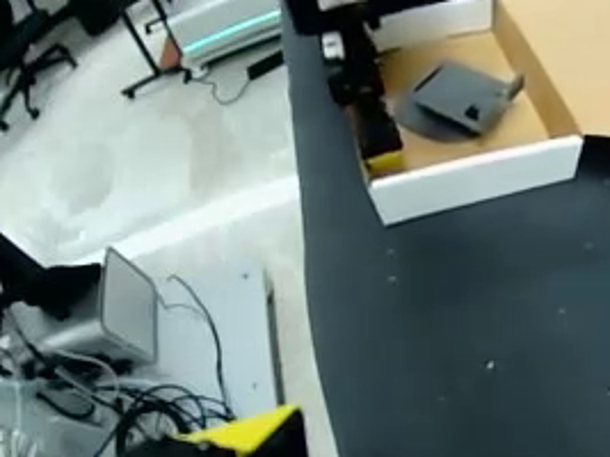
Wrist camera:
Farther one, the surface at [106, 74] or the surface at [494, 140]?
surface at [106, 74]
Of the surface at [126, 266] and the surface at [558, 323], which has the smaller depth?
surface at [558, 323]
The surface at [209, 10] — depth? Give it in cm. Round it. Just the number.
168
What distance is the surface at [202, 177] from the camera at? Give it in cm. Round it. Just the number.
159
Camera-to-surface at [151, 330] range? Give it in cm. Round it. Just the number.
118
